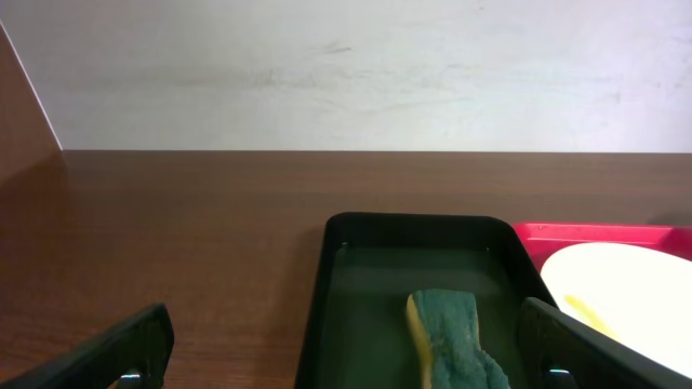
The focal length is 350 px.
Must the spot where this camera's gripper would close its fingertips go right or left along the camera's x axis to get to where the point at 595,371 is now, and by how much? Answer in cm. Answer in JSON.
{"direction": "right", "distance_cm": 4.8}

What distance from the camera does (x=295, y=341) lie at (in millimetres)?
285

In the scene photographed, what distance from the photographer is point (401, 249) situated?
1.254ft

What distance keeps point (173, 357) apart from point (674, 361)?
0.385 metres

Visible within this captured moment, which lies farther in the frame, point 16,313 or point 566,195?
point 566,195

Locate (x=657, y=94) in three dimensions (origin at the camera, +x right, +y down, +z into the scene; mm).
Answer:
(503, -163, 563)

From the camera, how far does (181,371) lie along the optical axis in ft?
0.863

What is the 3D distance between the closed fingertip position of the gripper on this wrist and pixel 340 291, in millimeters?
239

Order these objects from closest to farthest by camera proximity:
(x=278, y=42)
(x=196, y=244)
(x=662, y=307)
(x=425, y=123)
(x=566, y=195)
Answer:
1. (x=662, y=307)
2. (x=196, y=244)
3. (x=566, y=195)
4. (x=278, y=42)
5. (x=425, y=123)

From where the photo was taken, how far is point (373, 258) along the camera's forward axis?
36.8 cm

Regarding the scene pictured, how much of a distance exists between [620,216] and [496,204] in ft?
0.491

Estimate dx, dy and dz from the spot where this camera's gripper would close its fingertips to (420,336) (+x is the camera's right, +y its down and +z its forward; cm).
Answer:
(5.6, 7.2, 16.7)

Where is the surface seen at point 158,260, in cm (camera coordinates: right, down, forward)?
(-20.2, 7.0, 37.3)

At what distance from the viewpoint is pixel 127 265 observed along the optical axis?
1.203 ft

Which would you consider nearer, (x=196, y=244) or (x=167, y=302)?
(x=167, y=302)

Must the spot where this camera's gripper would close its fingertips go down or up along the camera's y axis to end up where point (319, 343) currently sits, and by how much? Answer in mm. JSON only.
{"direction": "down", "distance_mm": 82}

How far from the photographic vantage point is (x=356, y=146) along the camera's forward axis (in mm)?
627

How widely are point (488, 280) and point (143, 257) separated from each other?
359 mm

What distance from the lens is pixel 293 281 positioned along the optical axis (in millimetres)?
346

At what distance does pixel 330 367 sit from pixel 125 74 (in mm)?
581

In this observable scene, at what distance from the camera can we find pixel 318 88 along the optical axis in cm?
57.6

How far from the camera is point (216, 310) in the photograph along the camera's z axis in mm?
314

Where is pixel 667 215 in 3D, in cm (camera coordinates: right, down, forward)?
(40.9, 2.6, 44.3)

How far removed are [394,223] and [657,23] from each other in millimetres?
513

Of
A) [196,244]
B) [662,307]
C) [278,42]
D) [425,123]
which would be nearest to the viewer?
[662,307]

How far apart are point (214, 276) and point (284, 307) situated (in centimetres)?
8.7

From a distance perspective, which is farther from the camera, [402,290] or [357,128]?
[357,128]
